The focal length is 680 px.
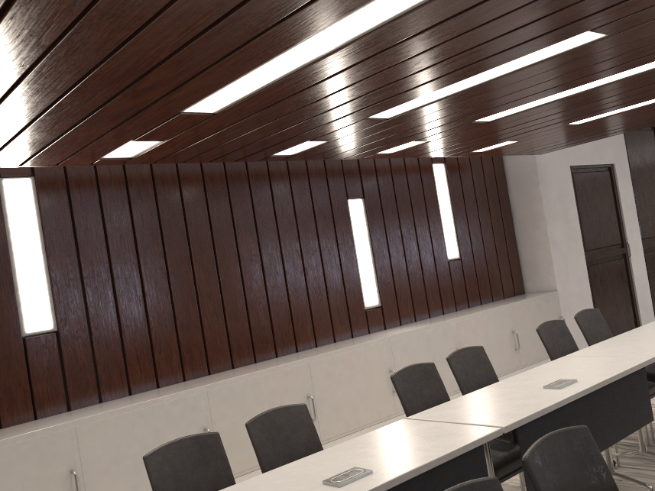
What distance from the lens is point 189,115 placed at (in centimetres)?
348

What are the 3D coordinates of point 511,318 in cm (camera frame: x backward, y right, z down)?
(-719, 194, 77)

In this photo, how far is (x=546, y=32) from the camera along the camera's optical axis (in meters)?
3.06

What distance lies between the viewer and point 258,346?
556cm

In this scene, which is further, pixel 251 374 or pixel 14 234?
pixel 251 374

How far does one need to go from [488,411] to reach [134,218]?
2983 millimetres

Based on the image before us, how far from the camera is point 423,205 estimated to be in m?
7.13

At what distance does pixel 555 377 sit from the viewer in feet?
12.3

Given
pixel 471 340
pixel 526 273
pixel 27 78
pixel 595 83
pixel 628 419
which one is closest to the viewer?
pixel 27 78

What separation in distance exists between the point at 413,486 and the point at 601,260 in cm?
692

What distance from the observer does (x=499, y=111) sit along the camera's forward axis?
4.74 meters

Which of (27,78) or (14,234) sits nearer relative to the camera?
(27,78)

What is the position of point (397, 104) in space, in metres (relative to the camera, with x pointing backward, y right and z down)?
(-4.00, 0.41, -0.83)

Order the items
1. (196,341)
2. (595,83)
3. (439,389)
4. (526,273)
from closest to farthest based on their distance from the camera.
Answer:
(439,389) < (595,83) < (196,341) < (526,273)

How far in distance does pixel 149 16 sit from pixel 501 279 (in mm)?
6346

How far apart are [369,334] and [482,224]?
2.25 metres

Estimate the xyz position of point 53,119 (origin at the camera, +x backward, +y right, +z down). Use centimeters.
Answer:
(-314, -128, -59)

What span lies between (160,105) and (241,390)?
244 centimetres

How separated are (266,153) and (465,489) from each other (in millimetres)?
3435

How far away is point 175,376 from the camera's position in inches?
198

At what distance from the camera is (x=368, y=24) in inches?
103

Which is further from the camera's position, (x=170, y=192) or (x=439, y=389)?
(x=170, y=192)

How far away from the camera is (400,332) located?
6103mm
